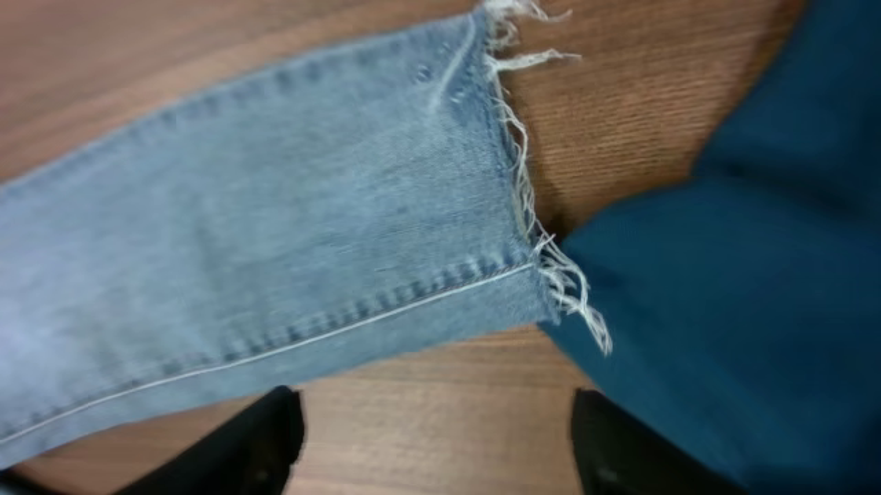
In the wrist view, how should the gripper be shifted to sit in line with the cloth at [730, 260]? Answer in a sentence.
=> Translate 9.9 cm right and 0.4 cm up.
Report the distance the cloth at [730, 260] lies ahead of the fingertips along the gripper's heading. Tell me briefly.
=> About 6.3 cm, forward only.
